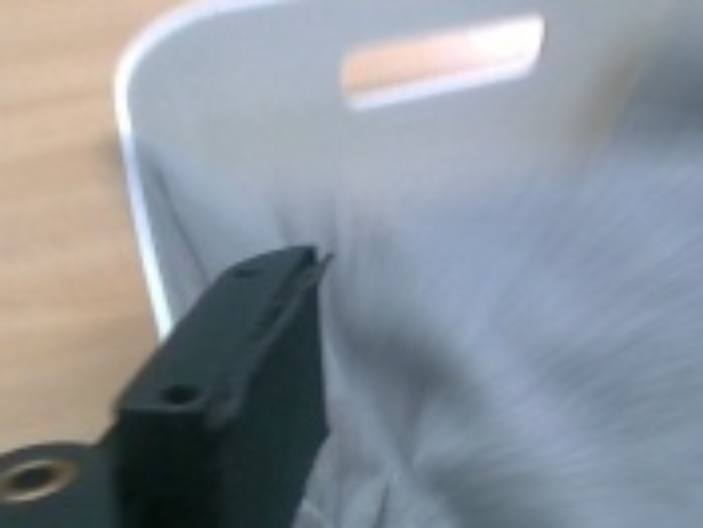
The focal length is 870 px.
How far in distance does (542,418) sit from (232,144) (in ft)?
0.393

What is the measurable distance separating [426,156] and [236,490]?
227 millimetres

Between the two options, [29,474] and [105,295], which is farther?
[105,295]

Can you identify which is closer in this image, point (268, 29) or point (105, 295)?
point (268, 29)

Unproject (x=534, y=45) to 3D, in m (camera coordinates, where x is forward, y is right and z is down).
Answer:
(0.385, 0.084, -0.100)

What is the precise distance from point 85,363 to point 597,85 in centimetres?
18.9

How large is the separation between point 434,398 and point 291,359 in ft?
0.562

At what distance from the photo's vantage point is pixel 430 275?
278mm

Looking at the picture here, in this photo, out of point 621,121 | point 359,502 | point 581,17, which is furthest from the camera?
point 621,121

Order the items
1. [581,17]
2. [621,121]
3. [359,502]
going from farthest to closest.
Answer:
[621,121]
[581,17]
[359,502]

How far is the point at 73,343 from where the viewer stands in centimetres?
27.8

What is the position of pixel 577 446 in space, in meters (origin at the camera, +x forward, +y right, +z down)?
(0.237, 0.064, 0.052)

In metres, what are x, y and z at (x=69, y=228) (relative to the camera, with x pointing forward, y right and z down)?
(0.309, -0.093, -0.012)

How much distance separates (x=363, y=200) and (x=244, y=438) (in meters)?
0.222

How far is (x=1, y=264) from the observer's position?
0.978 ft

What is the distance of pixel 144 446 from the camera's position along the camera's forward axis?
71 mm

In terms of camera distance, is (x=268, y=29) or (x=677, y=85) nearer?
(x=268, y=29)

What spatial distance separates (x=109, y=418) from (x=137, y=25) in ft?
0.632

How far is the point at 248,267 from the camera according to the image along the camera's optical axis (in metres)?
0.099

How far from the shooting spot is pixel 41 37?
377 millimetres

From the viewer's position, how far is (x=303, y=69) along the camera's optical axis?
252 millimetres

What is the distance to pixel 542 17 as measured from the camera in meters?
0.268

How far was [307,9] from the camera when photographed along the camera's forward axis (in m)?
0.240
